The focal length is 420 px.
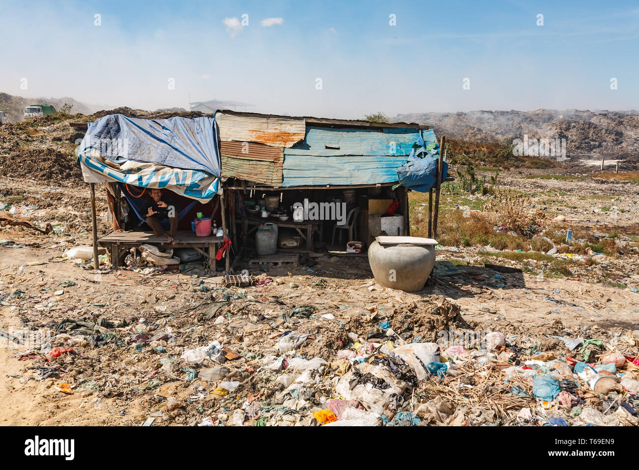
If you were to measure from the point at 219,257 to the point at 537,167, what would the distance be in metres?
37.2

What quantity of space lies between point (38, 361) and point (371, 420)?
4176mm

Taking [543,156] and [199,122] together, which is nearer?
[199,122]

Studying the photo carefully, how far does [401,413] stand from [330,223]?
289 inches

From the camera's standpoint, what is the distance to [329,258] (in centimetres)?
1005

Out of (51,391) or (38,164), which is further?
(38,164)

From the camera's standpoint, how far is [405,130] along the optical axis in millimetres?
10336

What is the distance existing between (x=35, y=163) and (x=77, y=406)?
18466 mm

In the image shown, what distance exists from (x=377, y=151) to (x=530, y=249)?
5.82 meters

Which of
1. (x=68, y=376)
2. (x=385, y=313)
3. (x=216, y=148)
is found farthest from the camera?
(x=216, y=148)

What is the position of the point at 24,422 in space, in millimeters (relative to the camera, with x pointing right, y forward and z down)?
(-2892, 4133, 1840)

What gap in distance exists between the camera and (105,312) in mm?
6809

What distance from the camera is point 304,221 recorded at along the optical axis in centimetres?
1025

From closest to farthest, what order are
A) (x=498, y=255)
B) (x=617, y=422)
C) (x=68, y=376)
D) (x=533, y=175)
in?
(x=617, y=422), (x=68, y=376), (x=498, y=255), (x=533, y=175)

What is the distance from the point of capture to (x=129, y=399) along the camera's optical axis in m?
4.58

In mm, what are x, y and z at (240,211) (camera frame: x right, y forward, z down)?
(-1901, 10148, -574)

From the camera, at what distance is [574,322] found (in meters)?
7.04

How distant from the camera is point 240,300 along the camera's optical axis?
7469 millimetres

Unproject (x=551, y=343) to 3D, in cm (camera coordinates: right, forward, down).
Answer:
(314, 570, 147)

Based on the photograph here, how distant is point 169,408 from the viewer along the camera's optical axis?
440 centimetres

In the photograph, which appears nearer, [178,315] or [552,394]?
[552,394]

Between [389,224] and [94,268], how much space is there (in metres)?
6.44
